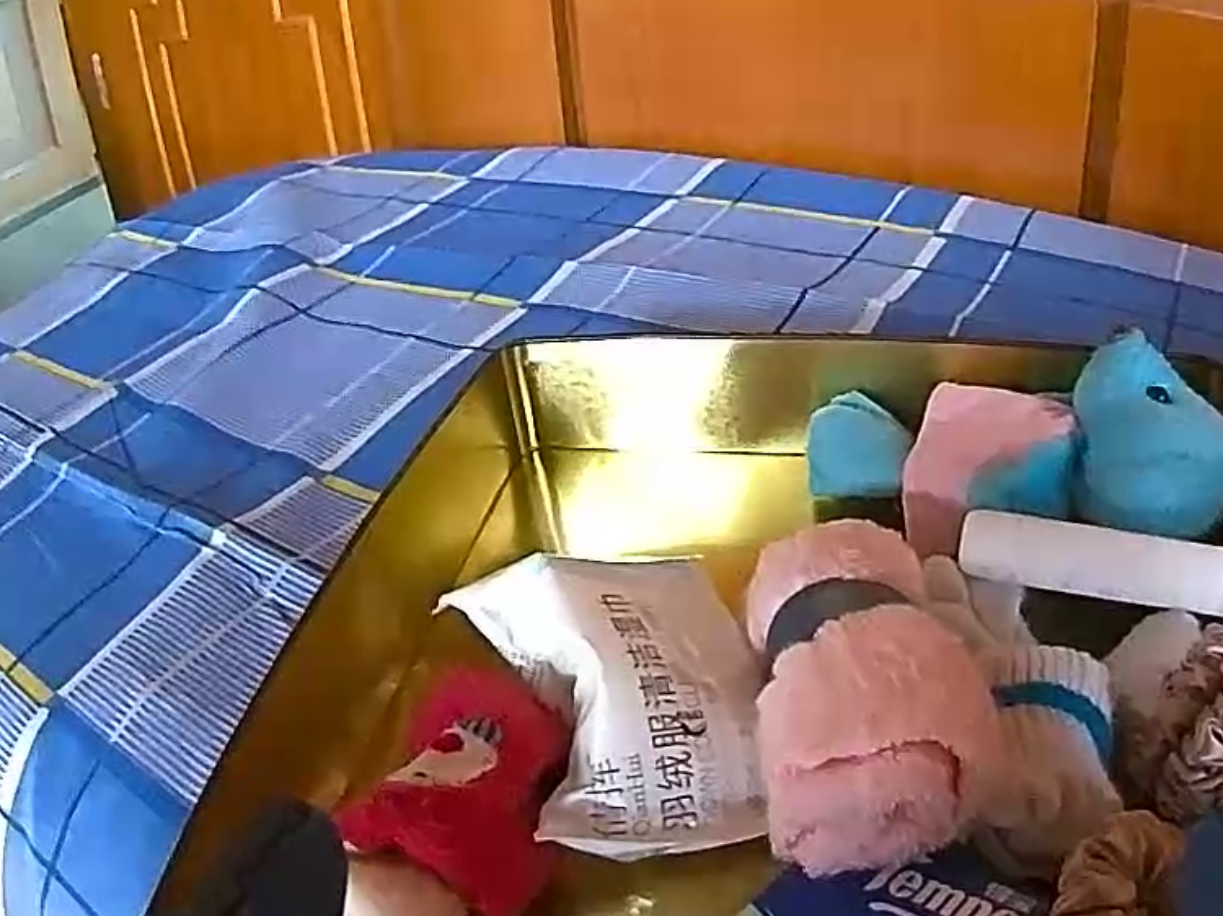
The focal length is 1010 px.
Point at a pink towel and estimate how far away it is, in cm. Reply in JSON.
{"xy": [881, 722], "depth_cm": 20.0}
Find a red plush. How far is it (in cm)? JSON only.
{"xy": [455, 810], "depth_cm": 20.5}
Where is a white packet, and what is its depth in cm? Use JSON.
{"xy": [646, 656], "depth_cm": 24.4}
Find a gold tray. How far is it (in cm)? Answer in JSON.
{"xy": [626, 442], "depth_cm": 39.4}
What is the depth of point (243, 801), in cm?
22.1
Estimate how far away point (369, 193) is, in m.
0.669
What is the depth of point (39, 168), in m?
2.697
